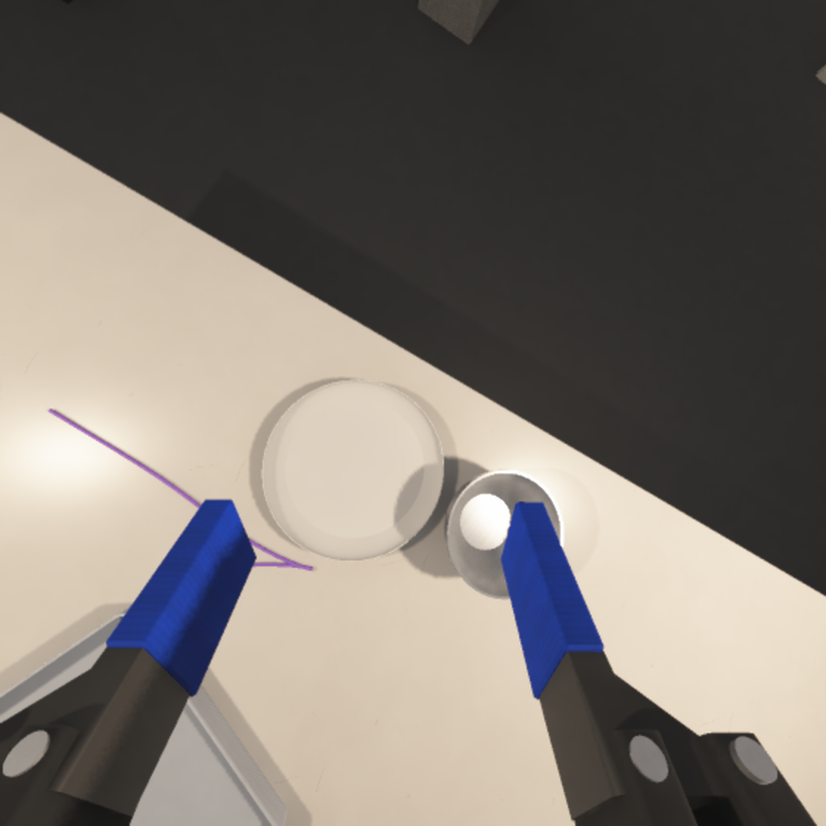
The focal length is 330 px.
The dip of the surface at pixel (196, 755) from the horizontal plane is 0°.
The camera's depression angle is 78°.
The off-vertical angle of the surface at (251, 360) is 90°.
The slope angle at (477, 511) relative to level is 0°.
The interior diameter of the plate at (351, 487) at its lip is 9 inches.
